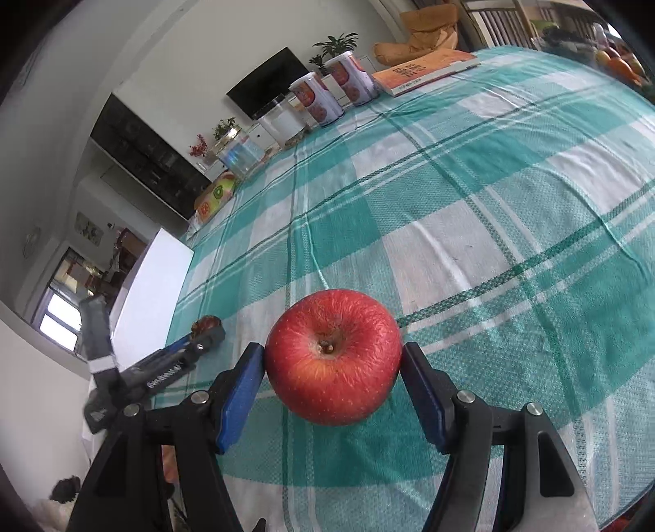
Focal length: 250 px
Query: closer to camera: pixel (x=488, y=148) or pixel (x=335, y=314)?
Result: Pixel (x=335, y=314) is in front.
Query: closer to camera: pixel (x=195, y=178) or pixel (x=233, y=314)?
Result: Pixel (x=233, y=314) is in front.
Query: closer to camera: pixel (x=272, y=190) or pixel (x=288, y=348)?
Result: Pixel (x=288, y=348) is in front.
